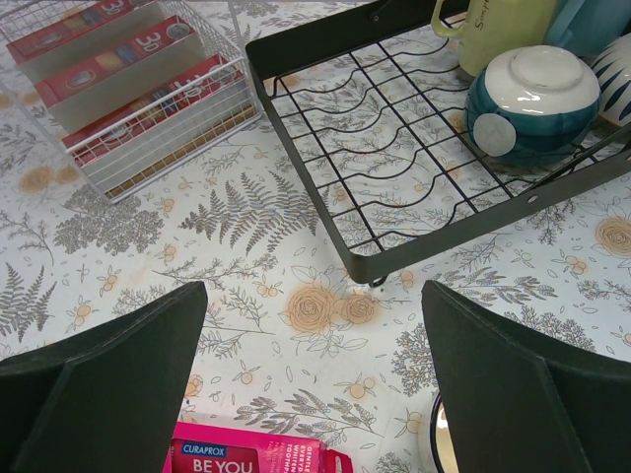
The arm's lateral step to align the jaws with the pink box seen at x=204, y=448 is seven centimetres to the left.
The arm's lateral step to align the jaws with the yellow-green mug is seventeen centimetres to the right.
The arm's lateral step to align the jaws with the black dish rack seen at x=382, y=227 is six centimetres to the right.
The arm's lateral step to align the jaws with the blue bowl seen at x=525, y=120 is eighteen centimetres to the right.
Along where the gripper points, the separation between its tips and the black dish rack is sixteen centimetres.
